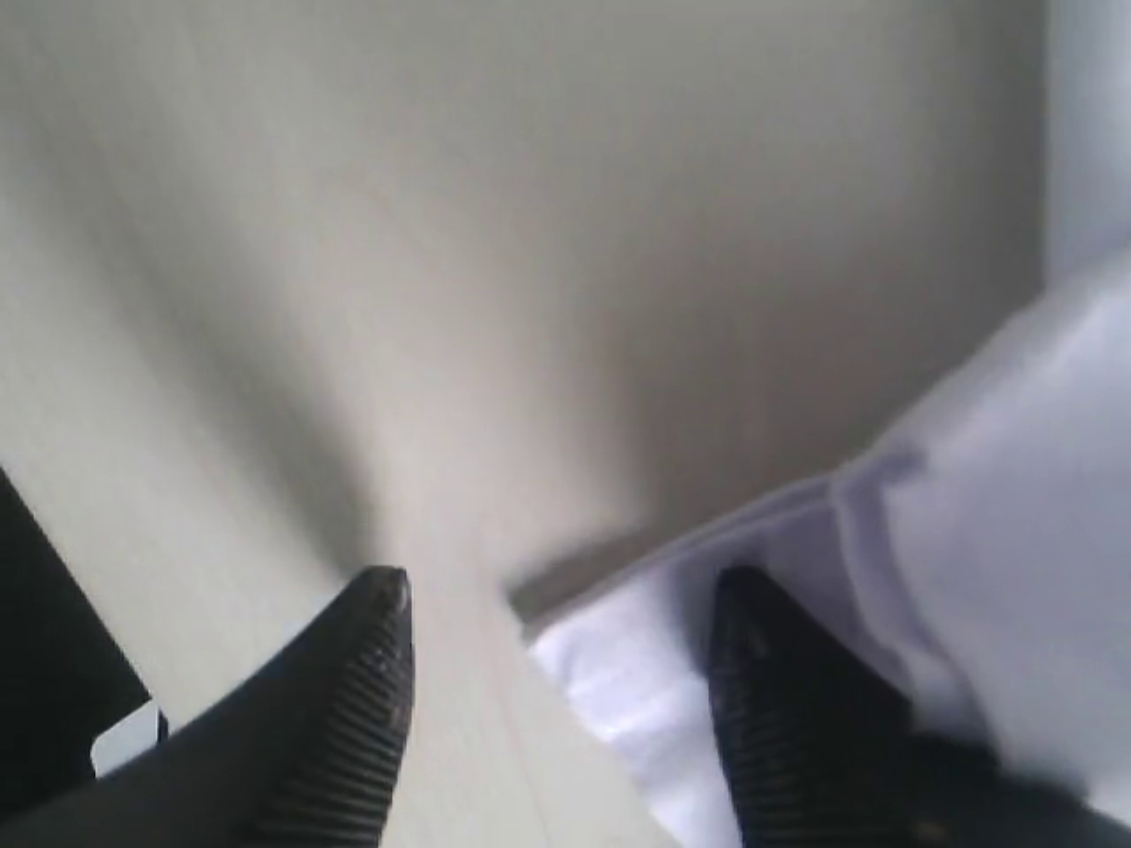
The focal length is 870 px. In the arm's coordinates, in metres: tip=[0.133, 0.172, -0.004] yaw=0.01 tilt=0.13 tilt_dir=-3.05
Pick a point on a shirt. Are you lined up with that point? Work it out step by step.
Shirt: at (990, 532)
Where the gripper would land: (565, 588)
Error right in the picture ≈ 0.054 m
Error up in the picture ≈ 0.017 m
Picture right, in the arm's axes = (cos(yaw), sin(yaw)) = (cos(0.01), sin(0.01)) = (1.000, 0.010)
Picture up, in the arm's axes = (-sin(yaw), cos(yaw)) = (-0.010, 1.000)
Move = error right × picture right + error up × picture up = 0.054 × (1.000, 0.010) + 0.017 × (-0.010, 1.000) = (0.054, 0.018) m
Target = tip + move = (0.133, 0.172) + (0.054, 0.018) = (0.187, 0.190) m
Length of the move = √(0.054² + 0.018²) = 0.057 m
Lined up (within 0.02 m)? 0.057 ≥ 0.02, so no
